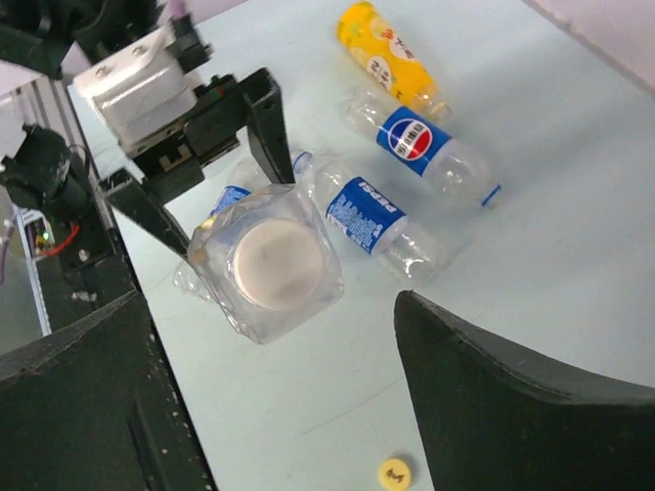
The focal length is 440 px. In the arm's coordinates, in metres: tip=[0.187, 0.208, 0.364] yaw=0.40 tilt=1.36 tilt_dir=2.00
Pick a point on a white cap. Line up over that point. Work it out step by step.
White cap: at (278, 261)
Going straight down, the gripper lands at: (320, 416)
Gap right in the image ≈ 0.000 m
Gap up in the image ≈ 0.027 m
Image right, in the arm's axes = (cos(yaw), sin(yaw)) = (cos(0.40), sin(0.40)) = (0.921, 0.389)
Image up, in the arm's axes = (-sin(yaw), cos(yaw)) = (-0.389, 0.921)
Move = gap right · image right + gap up · image up = 0.000 · (0.921, 0.389) + 0.027 · (-0.389, 0.921) = (-0.011, 0.025) m
New position = tip + move = (0.187, 0.208) + (-0.011, 0.025) = (0.176, 0.233) m
Distance to move = √((-0.011)² + 0.025²) = 0.027 m
Lined up already (within 0.02 m)? 0.027 ≥ 0.02, so no
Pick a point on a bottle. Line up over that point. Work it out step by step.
Bottle: at (441, 159)
Going straight down, the gripper lands at: (320, 416)
Gap right in the image ≈ 0.163 m
Gap up in the image ≈ 0.280 m
Image right, in the arm's axes = (cos(yaw), sin(yaw)) = (cos(0.40), sin(0.40)) = (0.921, 0.389)
Image up, in the arm's axes = (-sin(yaw), cos(yaw)) = (-0.389, 0.921)
Move = gap right · image right + gap up · image up = 0.163 · (0.921, 0.389) + 0.280 · (-0.389, 0.921) = (0.041, 0.321) m
New position = tip + move = (0.187, 0.208) + (0.041, 0.321) = (0.228, 0.529) m
Distance to move = √(0.041² + 0.321²) = 0.324 m
Lined up already (within 0.02 m)? 0.324 ≥ 0.02, so no
